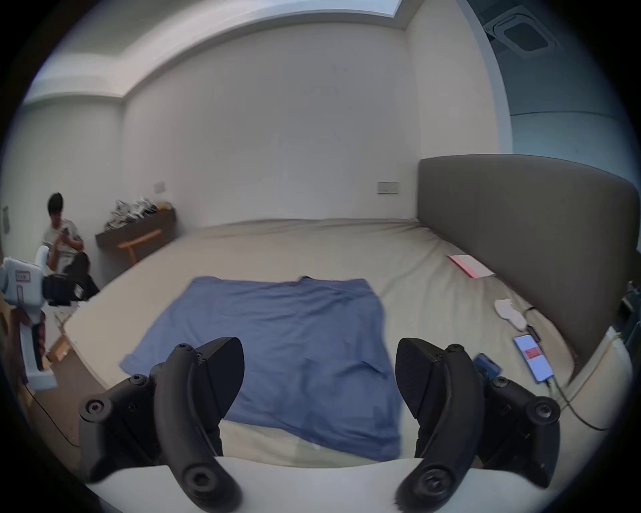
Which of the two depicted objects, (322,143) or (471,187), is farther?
(322,143)

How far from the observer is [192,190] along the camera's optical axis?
4.663 feet

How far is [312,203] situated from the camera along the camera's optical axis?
56.89 inches

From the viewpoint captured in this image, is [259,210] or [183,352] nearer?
[183,352]

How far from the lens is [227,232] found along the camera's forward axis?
1278mm

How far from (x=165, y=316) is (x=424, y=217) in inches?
61.55

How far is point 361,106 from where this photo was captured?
1117 millimetres

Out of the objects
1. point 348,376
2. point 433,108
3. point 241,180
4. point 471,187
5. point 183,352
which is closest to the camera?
point 183,352

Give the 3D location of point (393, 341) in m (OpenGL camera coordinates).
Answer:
(0.170, -0.196, -0.392)

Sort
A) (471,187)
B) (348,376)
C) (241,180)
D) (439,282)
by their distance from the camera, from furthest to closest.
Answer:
(241,180), (471,187), (439,282), (348,376)

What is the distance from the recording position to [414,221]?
4.407 feet

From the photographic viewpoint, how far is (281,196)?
1.433m

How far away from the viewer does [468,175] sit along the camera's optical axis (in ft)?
2.228

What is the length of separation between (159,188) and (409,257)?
2276 mm

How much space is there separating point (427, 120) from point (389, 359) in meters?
1.529

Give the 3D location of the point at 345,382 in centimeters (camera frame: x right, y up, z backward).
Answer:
(4.8, -24.1, -30.9)

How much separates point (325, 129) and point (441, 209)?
98.8cm

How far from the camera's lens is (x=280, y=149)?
1283 millimetres

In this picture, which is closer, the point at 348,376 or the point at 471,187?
the point at 348,376

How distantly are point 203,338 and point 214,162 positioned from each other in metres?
1.492

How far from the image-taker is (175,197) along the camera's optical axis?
56.96 inches

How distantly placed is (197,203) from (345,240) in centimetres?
141.4

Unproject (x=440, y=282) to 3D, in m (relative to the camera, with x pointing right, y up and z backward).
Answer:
(0.429, -0.091, -0.590)
